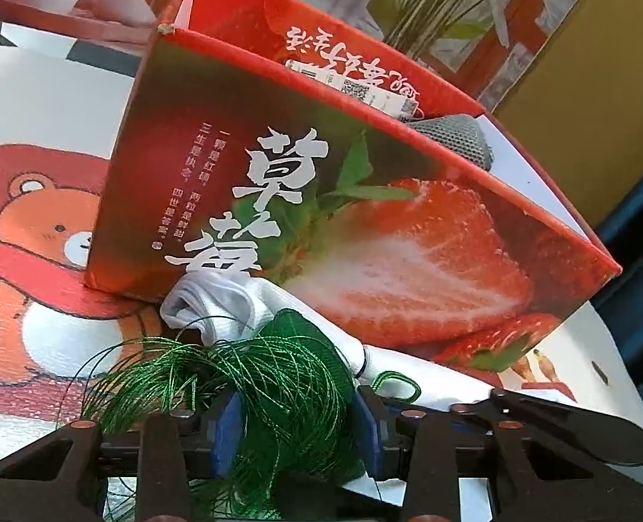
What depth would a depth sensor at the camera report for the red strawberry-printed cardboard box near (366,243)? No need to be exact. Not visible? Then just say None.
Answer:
The estimated depth of the red strawberry-printed cardboard box near (366,243) from the camera is 20 cm.
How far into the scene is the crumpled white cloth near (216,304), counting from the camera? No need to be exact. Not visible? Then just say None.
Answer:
Seen from the camera, the crumpled white cloth near (216,304) lies at a depth of 18 cm.
